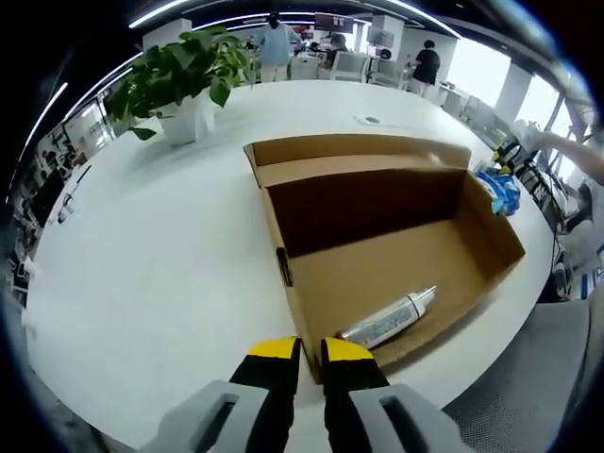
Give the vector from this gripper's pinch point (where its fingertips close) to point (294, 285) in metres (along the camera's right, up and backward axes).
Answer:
(-0.015, 0.009, -0.084)

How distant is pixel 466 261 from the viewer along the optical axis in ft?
0.76

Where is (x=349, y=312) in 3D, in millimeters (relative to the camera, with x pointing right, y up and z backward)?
(39, -68, -194)

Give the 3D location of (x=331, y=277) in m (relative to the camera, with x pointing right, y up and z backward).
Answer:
(0.022, -0.034, -0.214)

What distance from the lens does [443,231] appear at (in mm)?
258

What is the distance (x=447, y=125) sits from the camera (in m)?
0.57

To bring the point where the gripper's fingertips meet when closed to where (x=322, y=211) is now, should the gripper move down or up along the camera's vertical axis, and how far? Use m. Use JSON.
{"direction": "up", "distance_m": 0.086}

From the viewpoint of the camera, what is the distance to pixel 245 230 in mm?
245

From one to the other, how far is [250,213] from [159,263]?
0.487 ft

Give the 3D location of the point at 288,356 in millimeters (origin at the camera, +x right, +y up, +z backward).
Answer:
(-11, -51, -83)

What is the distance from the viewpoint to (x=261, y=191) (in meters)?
0.16

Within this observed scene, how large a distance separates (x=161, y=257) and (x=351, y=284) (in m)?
0.25

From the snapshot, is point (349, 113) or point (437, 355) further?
point (349, 113)

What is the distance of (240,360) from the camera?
165 mm

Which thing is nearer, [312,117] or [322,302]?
[322,302]

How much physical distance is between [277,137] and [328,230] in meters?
0.27

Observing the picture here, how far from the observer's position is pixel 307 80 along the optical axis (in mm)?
711

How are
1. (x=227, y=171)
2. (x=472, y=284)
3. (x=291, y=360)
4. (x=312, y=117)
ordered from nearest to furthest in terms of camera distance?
(x=291, y=360)
(x=472, y=284)
(x=227, y=171)
(x=312, y=117)

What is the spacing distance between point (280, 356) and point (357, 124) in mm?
521

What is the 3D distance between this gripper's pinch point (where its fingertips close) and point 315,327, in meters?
0.07

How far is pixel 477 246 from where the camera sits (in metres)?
0.23

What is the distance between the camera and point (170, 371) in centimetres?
14.6

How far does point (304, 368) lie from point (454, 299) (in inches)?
7.91

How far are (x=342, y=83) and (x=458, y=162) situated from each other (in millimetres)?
818

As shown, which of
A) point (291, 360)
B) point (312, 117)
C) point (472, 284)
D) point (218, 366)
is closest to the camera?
point (291, 360)

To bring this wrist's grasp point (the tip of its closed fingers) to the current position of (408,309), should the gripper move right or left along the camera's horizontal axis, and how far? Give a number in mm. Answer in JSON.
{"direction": "right", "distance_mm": 96}

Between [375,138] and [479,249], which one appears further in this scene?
[375,138]
